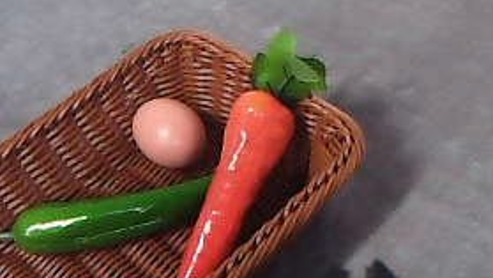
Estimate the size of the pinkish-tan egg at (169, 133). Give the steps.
Actual size ~ 5.2 cm
Endpoints: (142, 105), (195, 159)
Size in pixels = sqrt((195 - 142)**2 + (159 - 105)**2) = 76 px
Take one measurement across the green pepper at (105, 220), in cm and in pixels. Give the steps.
Actual size ~ 2.9 cm
Endpoints: (101, 197), (109, 244)
Size in pixels = sqrt((109 - 101)**2 + (244 - 197)**2) = 48 px
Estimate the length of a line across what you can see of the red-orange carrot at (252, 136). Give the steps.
Actual size ~ 14.2 cm
Endpoints: (180, 265), (299, 56)
Size in pixels = sqrt((299 - 180)**2 + (265 - 56)**2) = 241 px
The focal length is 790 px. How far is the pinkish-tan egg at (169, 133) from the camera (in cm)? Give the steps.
Depth = focal length * actual size / size in pixels = 790 * 5.2 / 76 = 54.1 cm
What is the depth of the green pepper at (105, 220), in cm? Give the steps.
Depth = focal length * actual size / size in pixels = 790 * 2.9 / 48 = 47.7 cm
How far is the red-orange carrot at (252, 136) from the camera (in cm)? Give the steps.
Depth = focal length * actual size / size in pixels = 790 * 14.2 / 241 = 46.5 cm
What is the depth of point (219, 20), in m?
0.683
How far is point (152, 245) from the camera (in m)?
0.502
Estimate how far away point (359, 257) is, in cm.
49.7
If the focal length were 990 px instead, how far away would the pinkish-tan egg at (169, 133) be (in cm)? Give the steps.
Depth = focal length * actual size / size in pixels = 990 * 5.2 / 76 = 67.7 cm
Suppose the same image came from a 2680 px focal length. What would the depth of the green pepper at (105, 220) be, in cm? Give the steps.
Depth = focal length * actual size / size in pixels = 2680 * 2.9 / 48 = 161.9 cm
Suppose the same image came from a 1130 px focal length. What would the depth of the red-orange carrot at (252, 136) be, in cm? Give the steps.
Depth = focal length * actual size / size in pixels = 1130 * 14.2 / 241 = 66.6 cm
